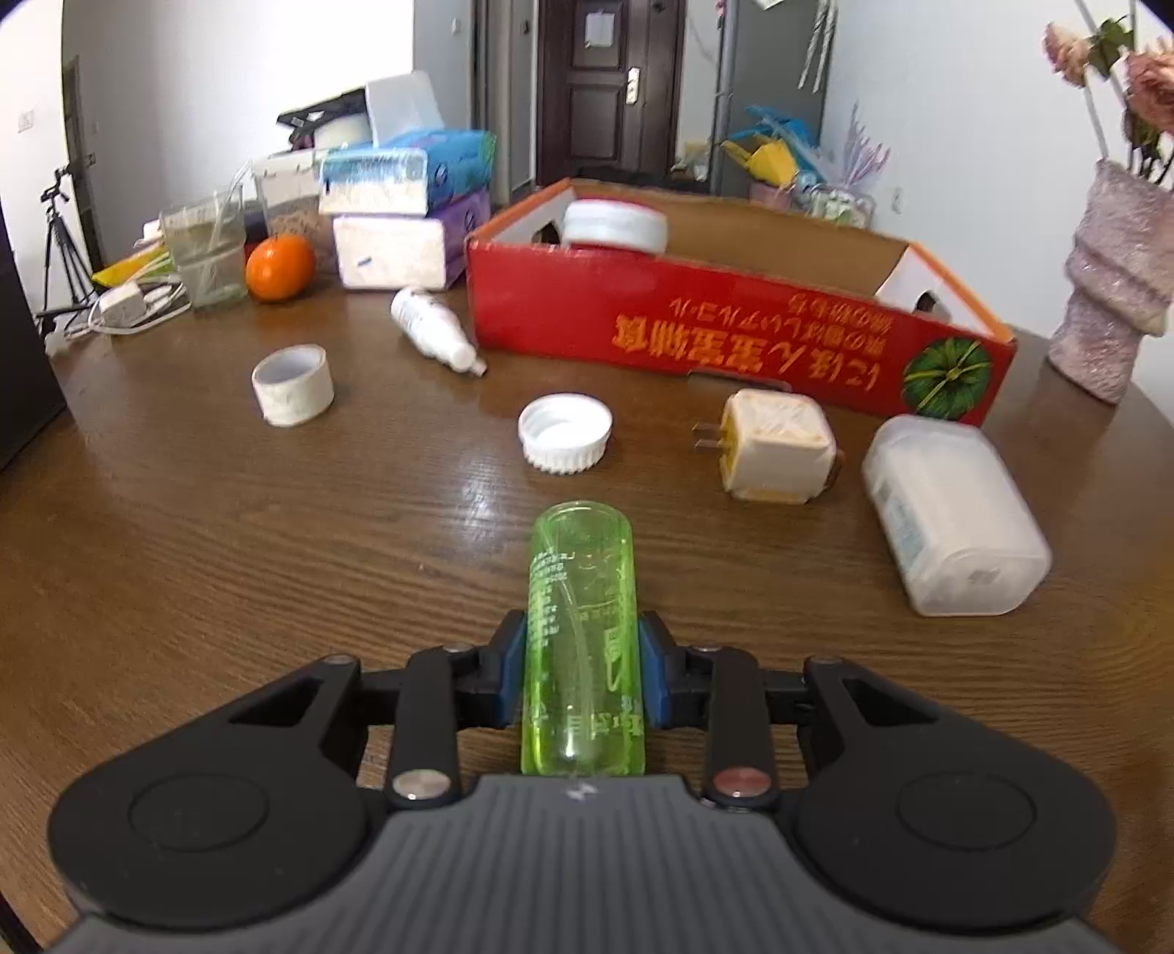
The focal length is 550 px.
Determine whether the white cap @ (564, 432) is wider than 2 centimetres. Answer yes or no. Yes
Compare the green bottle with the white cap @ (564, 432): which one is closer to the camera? The green bottle
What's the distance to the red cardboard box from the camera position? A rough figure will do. 27 centimetres
